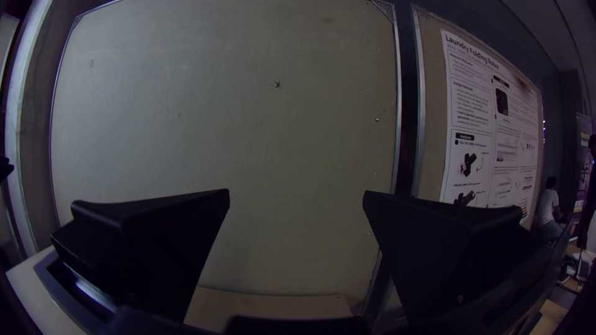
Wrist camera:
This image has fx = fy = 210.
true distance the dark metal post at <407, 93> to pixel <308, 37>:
35.7 cm
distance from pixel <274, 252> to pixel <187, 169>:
36.0 cm
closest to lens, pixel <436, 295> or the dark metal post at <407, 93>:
pixel <436, 295>
